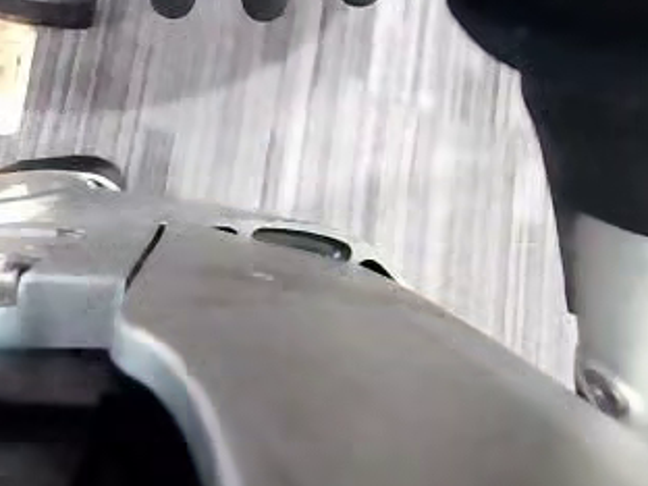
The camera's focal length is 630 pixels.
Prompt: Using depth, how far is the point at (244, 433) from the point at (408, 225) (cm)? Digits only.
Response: 59.9

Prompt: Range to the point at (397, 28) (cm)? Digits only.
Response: 68.9

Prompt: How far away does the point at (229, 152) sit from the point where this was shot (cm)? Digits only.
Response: 63.7

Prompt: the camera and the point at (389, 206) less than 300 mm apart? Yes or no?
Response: no

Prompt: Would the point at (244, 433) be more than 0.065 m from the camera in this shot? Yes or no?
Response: yes

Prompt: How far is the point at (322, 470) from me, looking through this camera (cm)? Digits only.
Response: 10.5

